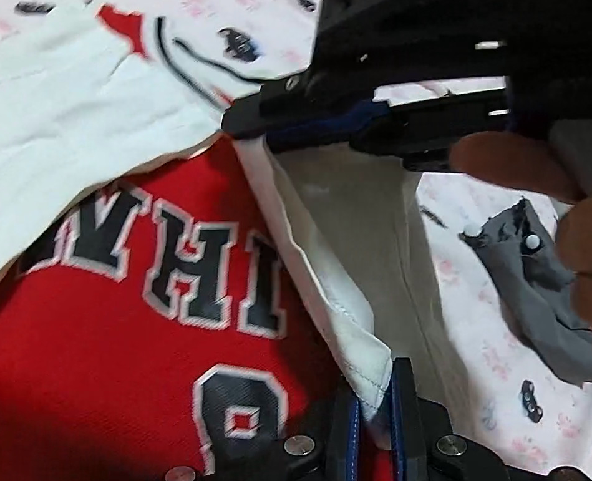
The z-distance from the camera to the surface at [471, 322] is 22.3 cm.
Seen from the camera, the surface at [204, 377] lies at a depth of 10.7 cm.
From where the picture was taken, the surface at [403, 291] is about 14.0 cm away.
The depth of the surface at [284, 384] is 11.8 cm.
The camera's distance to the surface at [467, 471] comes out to 6.1 cm.
